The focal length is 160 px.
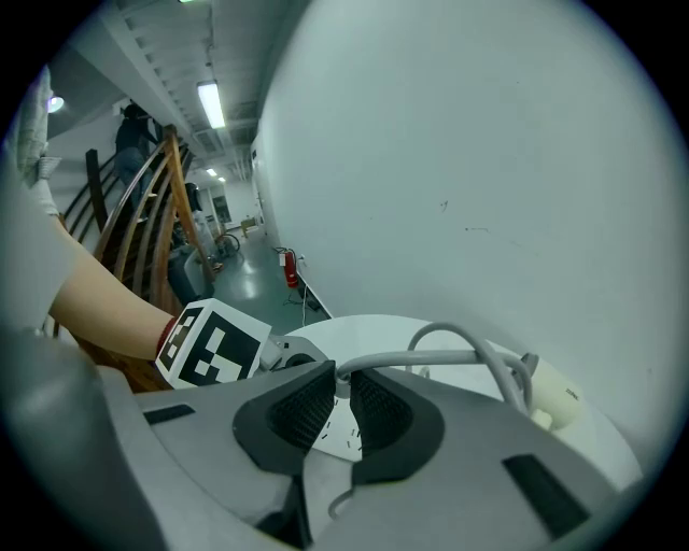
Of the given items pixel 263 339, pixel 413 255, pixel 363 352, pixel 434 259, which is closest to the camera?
pixel 263 339

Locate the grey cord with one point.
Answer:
(432, 355)

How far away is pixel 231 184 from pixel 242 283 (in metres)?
2.951

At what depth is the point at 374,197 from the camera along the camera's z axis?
45.8 centimetres

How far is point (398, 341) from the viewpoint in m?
0.277

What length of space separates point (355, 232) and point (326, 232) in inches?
11.29

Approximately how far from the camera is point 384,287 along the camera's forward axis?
1.820 feet

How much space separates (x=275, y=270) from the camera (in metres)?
2.349

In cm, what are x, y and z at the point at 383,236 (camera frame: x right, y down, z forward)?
(11.5, -13.4, 47.9)

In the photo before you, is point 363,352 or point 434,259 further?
point 434,259

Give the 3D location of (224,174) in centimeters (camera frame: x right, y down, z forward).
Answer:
(-296.7, -256.2, 297.8)

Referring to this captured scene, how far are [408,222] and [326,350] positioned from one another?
1.151 feet

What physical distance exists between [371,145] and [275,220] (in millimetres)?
2066

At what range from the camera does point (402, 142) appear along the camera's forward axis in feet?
0.999

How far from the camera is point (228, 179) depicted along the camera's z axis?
307.5cm

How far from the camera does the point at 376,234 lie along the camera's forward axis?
507mm

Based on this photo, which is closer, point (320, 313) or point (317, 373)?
point (317, 373)

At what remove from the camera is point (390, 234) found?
0.452 meters
